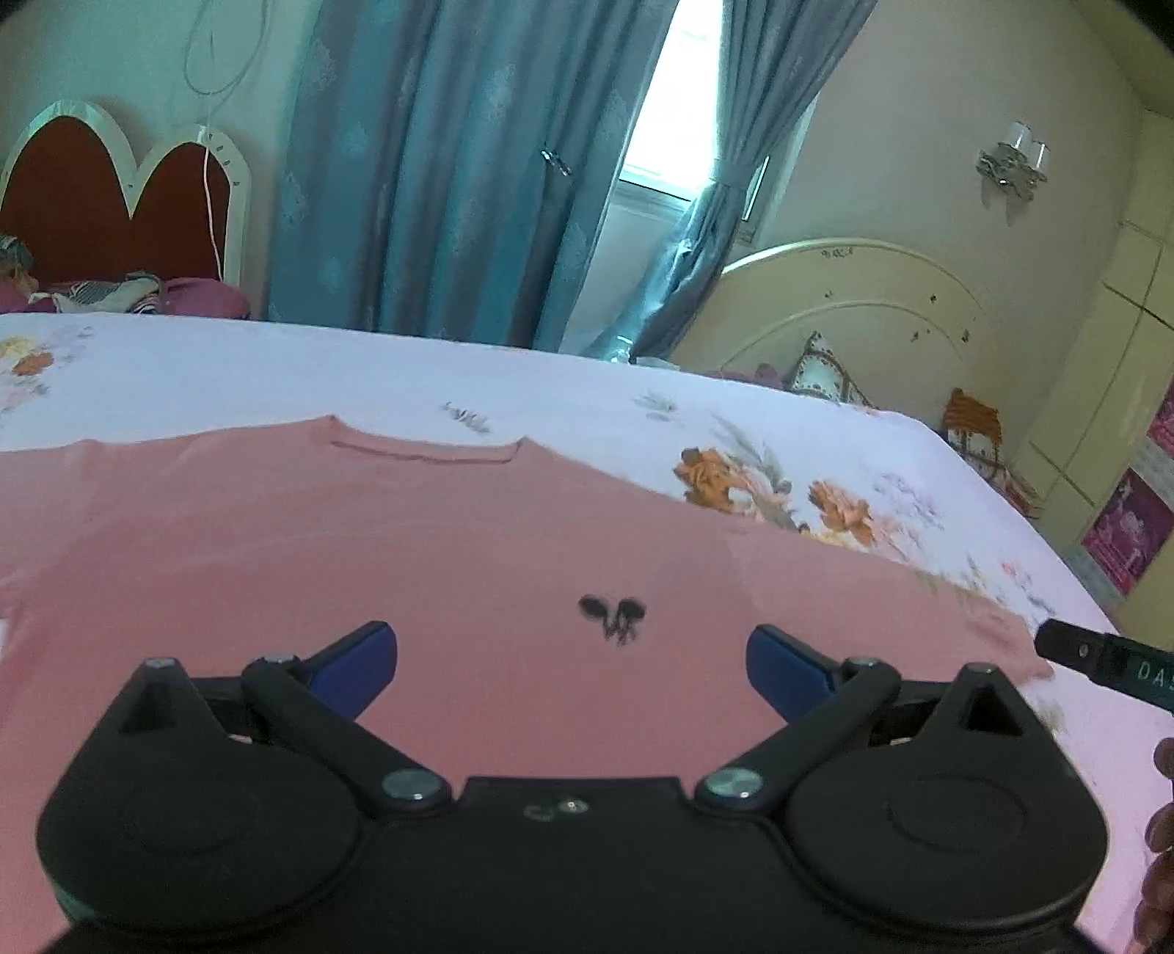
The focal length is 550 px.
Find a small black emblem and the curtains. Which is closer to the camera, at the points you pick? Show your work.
Small black emblem: at (613, 617), depth ≈ 34.0 cm
Curtains: at (469, 170), depth ≈ 114.0 cm
Depths: 34.0 < 114.0
Closer to the camera: small black emblem
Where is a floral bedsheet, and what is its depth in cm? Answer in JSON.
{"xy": [219, 367], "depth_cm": 45.2}
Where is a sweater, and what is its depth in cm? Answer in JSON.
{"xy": [454, 558], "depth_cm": 34.4}
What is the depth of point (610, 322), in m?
1.485
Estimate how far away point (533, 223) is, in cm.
122.7
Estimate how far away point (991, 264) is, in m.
1.412
